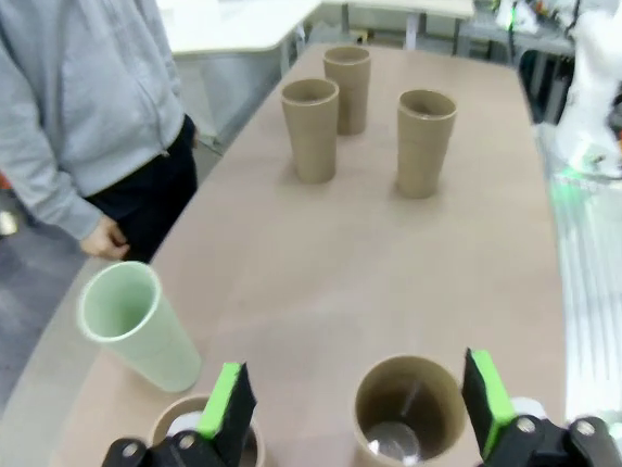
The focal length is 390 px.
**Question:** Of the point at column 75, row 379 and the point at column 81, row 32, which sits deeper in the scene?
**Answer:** point at column 75, row 379

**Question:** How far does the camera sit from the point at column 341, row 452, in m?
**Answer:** 0.37

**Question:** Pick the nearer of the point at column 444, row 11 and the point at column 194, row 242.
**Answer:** point at column 194, row 242

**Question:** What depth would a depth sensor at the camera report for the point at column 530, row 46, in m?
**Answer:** 1.60

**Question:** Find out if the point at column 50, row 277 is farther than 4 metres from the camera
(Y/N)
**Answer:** N

